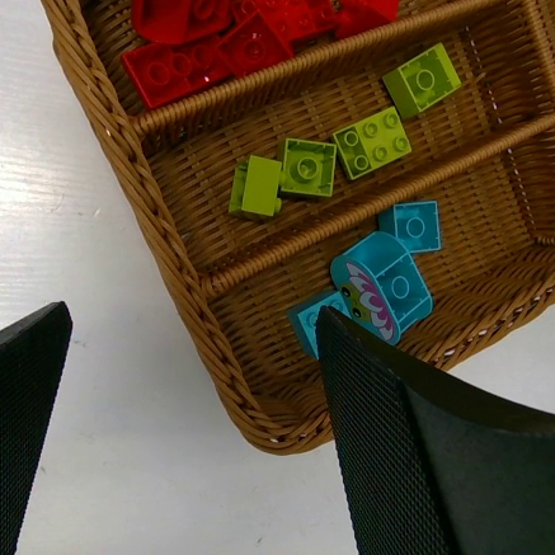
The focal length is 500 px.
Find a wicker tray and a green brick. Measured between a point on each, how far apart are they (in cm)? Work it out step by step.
Wicker tray: pixel (530, 168), depth ≈ 34.3 cm
Green brick: pixel (422, 81), depth ≈ 31.9 cm
Gap across the image ≈ 10.0 cm
Depth gap = 34.3 - 31.9 = 2.4 cm
Straight-line distance = √(gap across the image² + depth gap²) = √(10.0² + 2.4²) = 10.3 cm
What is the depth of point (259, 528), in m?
0.325
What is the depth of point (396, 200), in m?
0.274
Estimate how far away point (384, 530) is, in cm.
9.2
